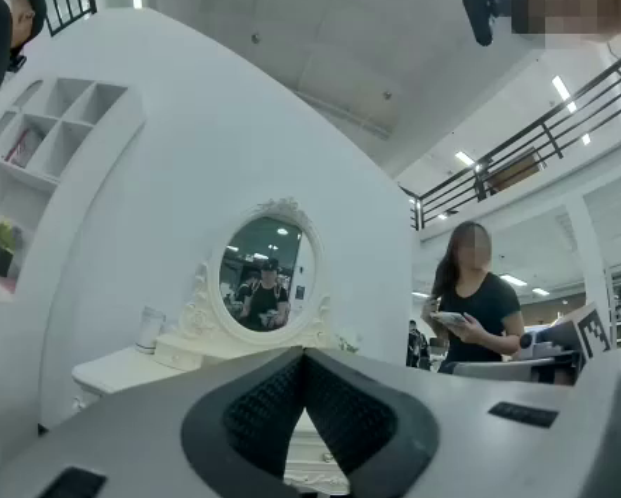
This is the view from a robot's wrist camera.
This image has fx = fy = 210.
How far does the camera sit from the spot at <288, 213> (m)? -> 1.08 meters.
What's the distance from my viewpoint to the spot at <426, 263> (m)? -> 4.09 meters or so.
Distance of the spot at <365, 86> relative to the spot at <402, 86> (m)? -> My estimate is 0.85 meters.
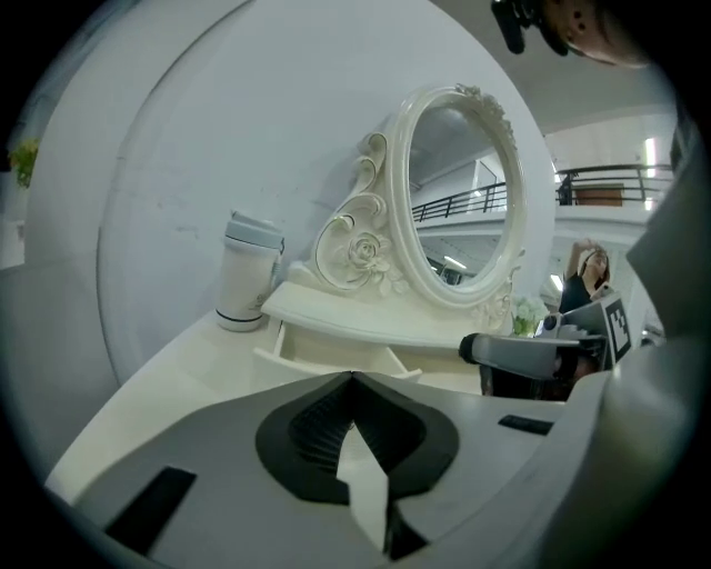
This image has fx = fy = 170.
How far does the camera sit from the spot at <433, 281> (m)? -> 0.35 meters.
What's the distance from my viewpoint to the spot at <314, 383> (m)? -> 0.09 meters or so.
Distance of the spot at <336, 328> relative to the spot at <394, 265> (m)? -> My estimate is 0.21 meters.
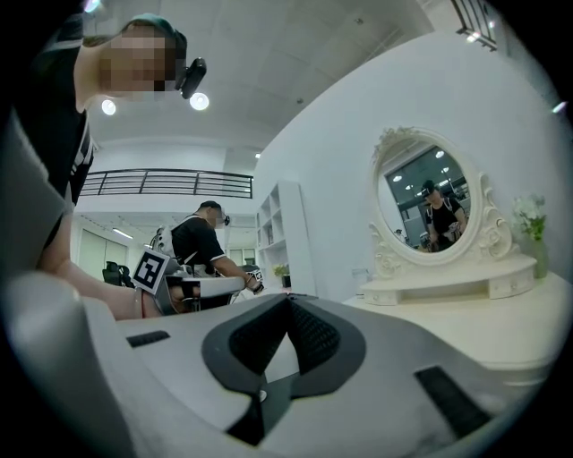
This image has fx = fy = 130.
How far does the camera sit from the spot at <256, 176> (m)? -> 3.42 meters.
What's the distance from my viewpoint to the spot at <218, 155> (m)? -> 4.00 meters or so.
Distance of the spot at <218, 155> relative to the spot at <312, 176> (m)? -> My estimate is 4.20 meters.
